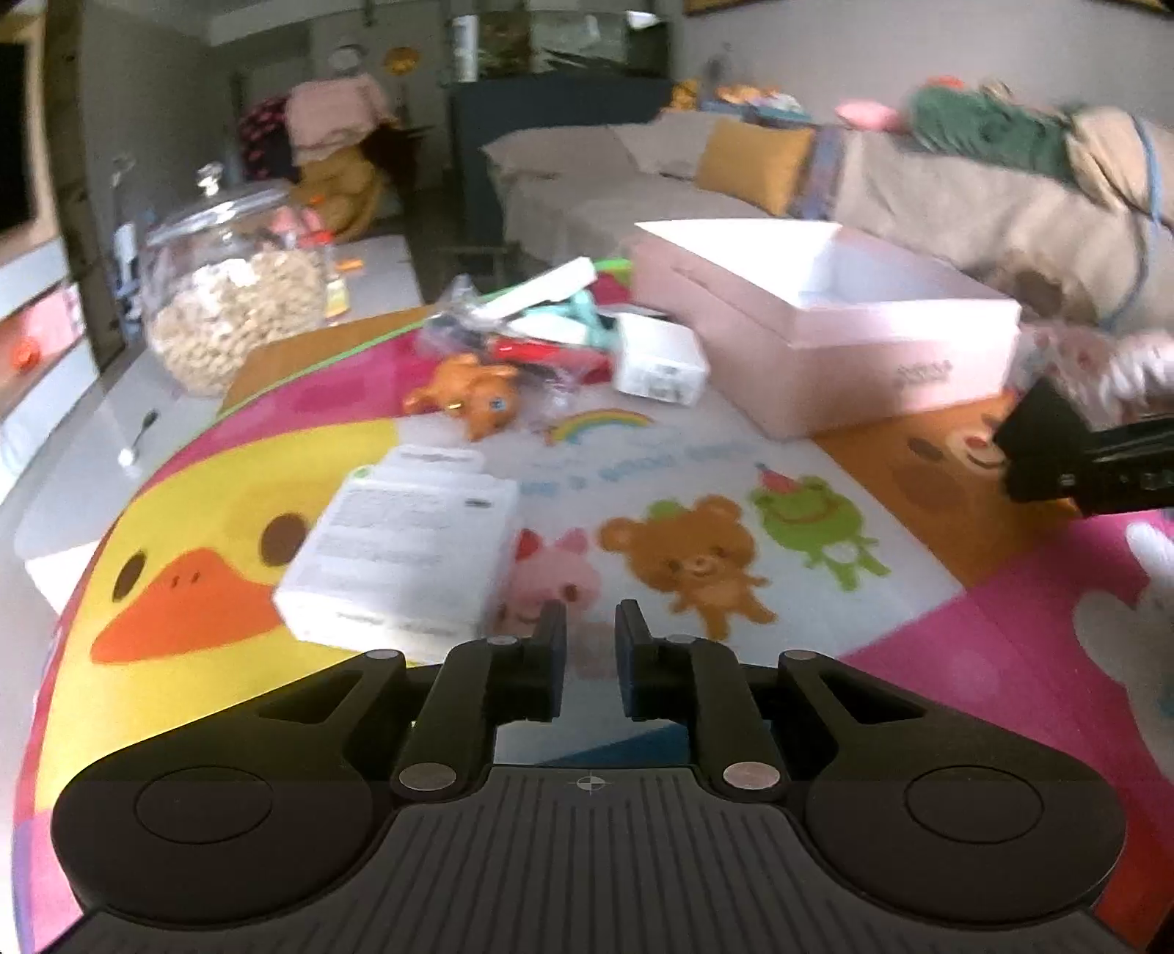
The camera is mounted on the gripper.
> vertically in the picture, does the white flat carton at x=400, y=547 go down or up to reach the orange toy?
up
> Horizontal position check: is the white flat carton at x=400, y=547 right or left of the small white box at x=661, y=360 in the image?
left
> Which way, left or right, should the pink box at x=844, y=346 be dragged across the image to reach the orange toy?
left
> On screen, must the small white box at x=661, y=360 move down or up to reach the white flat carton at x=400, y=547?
down
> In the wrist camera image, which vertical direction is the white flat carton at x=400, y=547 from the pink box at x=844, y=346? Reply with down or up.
down
